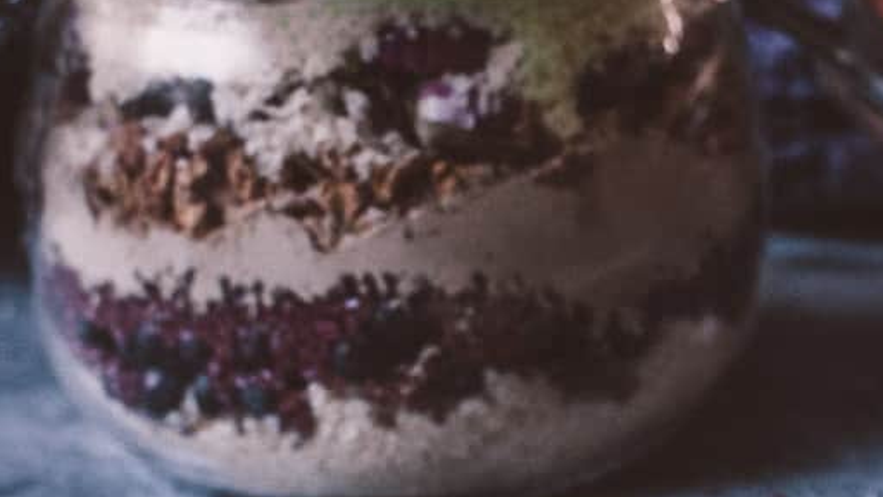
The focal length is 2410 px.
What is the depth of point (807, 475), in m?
0.378
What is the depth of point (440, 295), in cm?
33.4
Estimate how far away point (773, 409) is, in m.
0.404
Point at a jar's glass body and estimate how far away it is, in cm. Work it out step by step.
Pixel: (395, 214)
Edges: (33, 225), (757, 199)
Size in pixels = sqrt((757 - 33)^2 + (225 - 199)^2) = 724 px
Real size: about 10.2 cm
Distance from the camera = focal length * real size / size in pixels = 2410 * 10.2 / 724 = 34.0 cm
